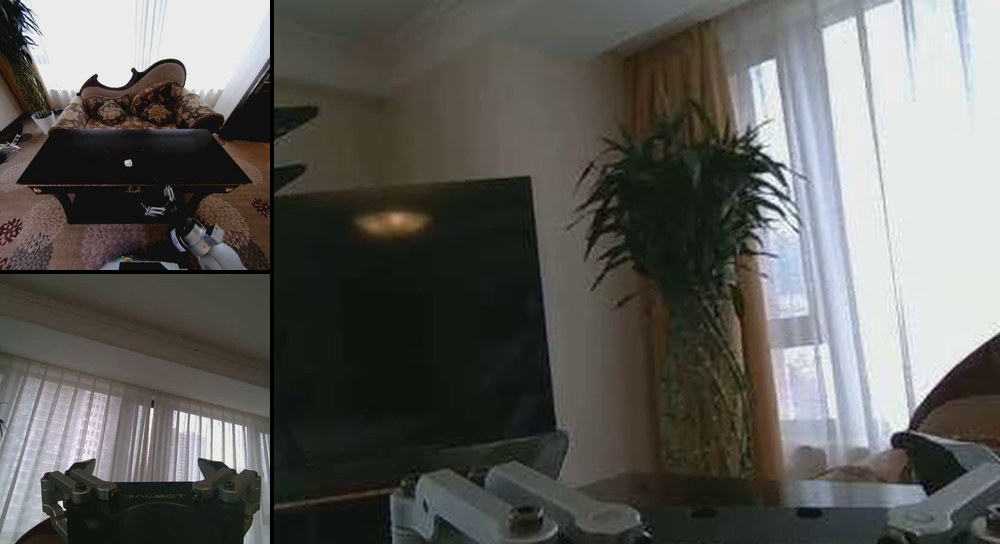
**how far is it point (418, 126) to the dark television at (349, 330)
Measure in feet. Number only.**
3.4

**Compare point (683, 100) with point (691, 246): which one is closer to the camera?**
point (691, 246)

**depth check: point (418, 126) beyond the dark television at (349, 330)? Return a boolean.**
True

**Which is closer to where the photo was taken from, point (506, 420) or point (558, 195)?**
point (506, 420)

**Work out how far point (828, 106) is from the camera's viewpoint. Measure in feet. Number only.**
8.8

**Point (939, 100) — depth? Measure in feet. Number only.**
7.8

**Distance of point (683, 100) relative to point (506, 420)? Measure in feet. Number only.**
4.8

